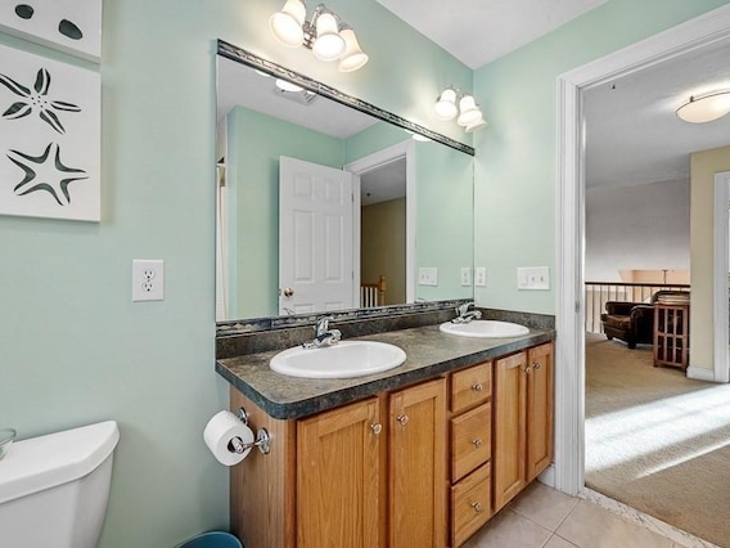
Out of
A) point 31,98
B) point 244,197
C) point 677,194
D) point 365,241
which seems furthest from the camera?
point 677,194

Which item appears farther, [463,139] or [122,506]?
[463,139]

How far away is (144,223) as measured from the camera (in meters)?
1.03

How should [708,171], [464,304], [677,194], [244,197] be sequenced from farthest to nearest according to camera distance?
[677,194]
[708,171]
[464,304]
[244,197]

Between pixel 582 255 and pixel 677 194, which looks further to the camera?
pixel 677 194

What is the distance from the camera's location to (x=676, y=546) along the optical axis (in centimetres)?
142

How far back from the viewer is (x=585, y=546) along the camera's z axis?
1.42 metres

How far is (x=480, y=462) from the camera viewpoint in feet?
4.53

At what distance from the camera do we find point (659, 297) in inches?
170

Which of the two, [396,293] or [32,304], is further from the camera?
[396,293]

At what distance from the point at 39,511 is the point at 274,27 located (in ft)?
5.14

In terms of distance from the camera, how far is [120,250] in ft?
3.26

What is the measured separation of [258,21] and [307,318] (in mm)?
1171

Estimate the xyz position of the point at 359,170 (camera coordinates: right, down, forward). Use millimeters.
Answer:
(-30, -515, 1687)

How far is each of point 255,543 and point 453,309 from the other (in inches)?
60.2

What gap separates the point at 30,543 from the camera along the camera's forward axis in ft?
2.31

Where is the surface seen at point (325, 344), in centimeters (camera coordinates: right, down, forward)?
(-16, 28, 135)

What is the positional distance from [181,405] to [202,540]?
0.46m

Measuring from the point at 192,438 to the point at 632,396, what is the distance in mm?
3622

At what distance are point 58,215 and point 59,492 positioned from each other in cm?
67

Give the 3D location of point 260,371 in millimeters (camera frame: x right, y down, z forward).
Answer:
(-333, 307, 1068)

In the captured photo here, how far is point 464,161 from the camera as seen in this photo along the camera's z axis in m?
2.20

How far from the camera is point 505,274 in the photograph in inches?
81.4
